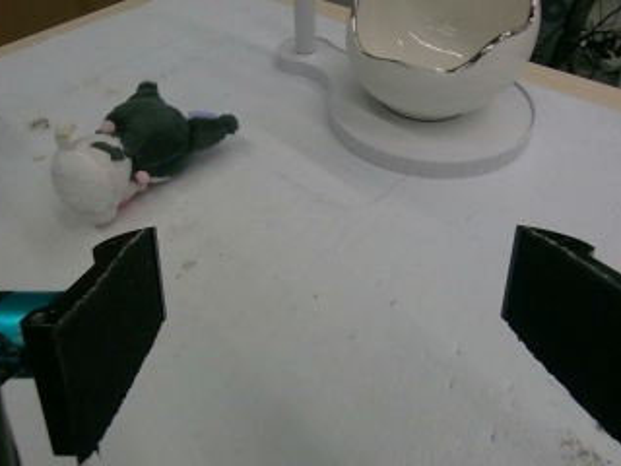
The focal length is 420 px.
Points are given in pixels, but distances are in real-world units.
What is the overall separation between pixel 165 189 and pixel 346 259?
0.481ft

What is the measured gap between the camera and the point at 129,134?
0.911ft

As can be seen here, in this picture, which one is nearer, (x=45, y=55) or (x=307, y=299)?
(x=307, y=299)

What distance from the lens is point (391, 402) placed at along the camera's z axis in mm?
200

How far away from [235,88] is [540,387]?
13.41 inches

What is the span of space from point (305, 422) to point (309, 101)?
277mm

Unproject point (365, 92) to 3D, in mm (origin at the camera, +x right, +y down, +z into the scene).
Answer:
(48, -122, 369)

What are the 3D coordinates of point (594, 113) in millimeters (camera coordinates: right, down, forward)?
(237, -100, 362)

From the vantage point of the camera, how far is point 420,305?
23.5 centimetres

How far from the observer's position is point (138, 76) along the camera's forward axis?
426 millimetres

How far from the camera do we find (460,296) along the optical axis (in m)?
0.24

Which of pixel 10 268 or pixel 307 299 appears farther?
pixel 10 268

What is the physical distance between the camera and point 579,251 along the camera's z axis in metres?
0.08

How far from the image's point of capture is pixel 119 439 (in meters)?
0.19

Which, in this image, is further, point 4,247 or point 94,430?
point 4,247

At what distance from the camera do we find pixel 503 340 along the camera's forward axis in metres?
0.22

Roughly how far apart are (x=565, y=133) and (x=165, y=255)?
32.0cm

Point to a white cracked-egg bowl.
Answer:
(443, 59)
